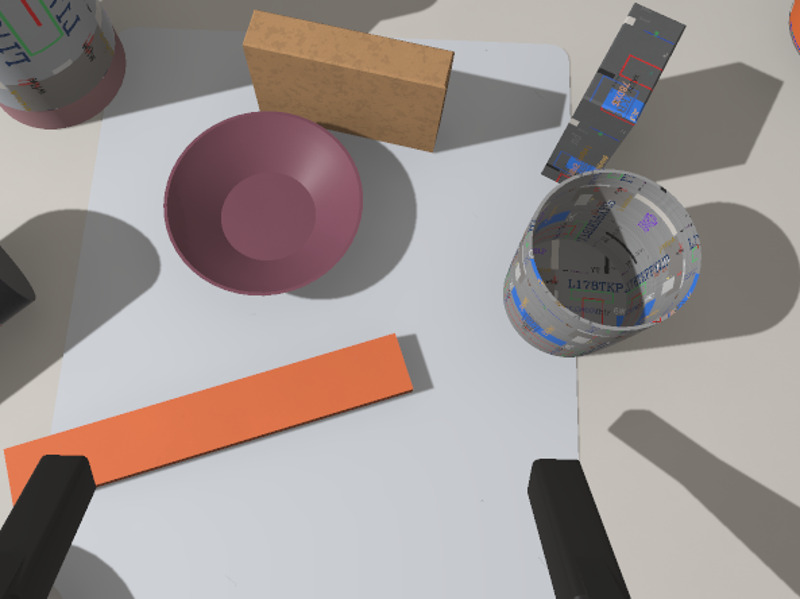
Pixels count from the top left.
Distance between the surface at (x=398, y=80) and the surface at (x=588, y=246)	108 millimetres
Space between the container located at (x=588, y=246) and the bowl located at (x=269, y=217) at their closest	63 millimetres
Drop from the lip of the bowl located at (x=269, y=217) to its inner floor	16 millimetres
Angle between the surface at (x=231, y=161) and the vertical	51°
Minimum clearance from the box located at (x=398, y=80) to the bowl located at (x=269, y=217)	8 millimetres
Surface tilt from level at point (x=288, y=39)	0°
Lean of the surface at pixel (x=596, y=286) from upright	90°
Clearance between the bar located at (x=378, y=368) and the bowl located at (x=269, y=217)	28 millimetres
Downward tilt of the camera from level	73°
